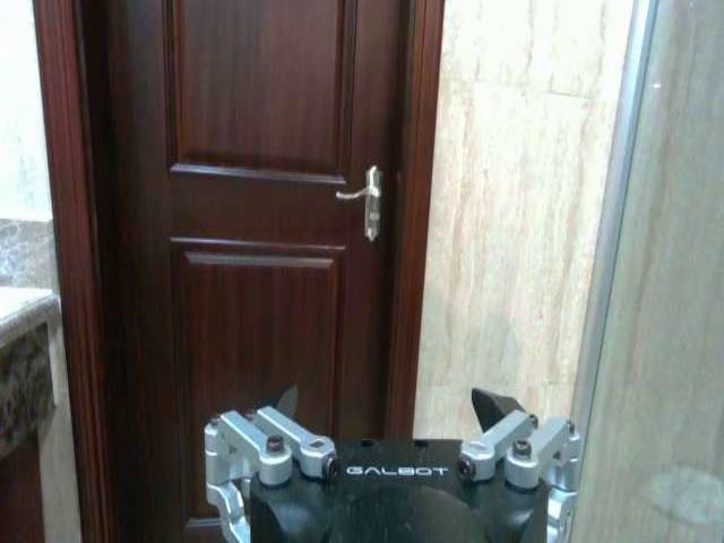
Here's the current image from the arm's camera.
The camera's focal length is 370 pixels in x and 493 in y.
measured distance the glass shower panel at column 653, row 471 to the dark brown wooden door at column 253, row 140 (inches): 46.5
